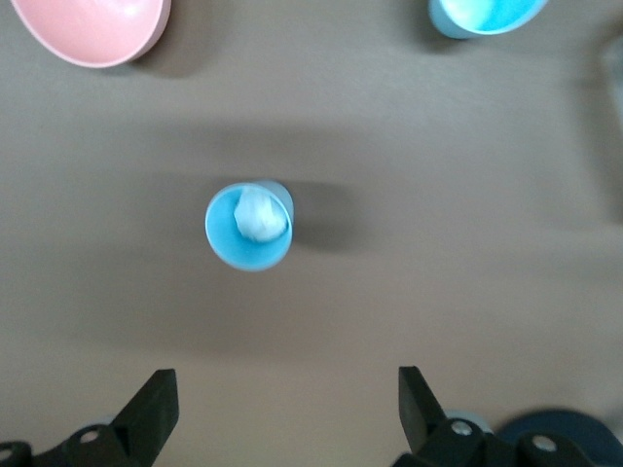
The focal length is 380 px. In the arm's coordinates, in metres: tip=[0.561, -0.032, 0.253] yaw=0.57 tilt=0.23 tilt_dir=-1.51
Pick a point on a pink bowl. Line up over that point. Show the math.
Pink bowl: pixel (90, 33)
Where the gripper would land: (328, 217)
Offset right in the picture ≈ -0.223 m
Offset up in the picture ≈ 0.180 m
Picture right, in the arm's axes = (cos(yaw), sin(yaw)) = (cos(0.57), sin(0.57)) = (0.842, 0.540)
Picture up, in the arm's axes = (-sin(yaw), cos(yaw)) = (-0.540, 0.842)
Move = offset right × picture right + offset up × picture up = -0.223 × (0.842, 0.540) + 0.180 × (-0.540, 0.842) = (-0.285, 0.031) m
Target = tip + move = (0.561, -0.032) + (-0.285, 0.031) = (0.276, -0.001) m
Length of the move = √((-0.285)² + 0.031²) = 0.287 m
Lined up to begin with (within 0.02 m)? 0.287 ≥ 0.02, so no
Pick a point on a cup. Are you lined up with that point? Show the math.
Cup: pixel (243, 253)
Where the gripper would land: (328, 217)
Offset right in the picture ≈ -0.079 m
Offset up in the picture ≈ -0.023 m
Picture right, in the arm's axes = (cos(yaw), sin(yaw)) = (cos(0.57), sin(0.57)) = (0.842, 0.540)
Picture up, in the arm's axes = (-sin(yaw), cos(yaw)) = (-0.540, 0.842)
Move = offset right × picture right + offset up × picture up = -0.079 × (0.842, 0.540) + (-0.023) × (-0.540, 0.842) = (-0.054, -0.062) m
Target = tip + move = (0.561, -0.032) + (-0.054, -0.062) = (0.507, -0.094) m
Length of the move = √((-0.054)² + (-0.062)²) = 0.082 m
Lined up (within 0.02 m)? 0.082 ≥ 0.02, so no
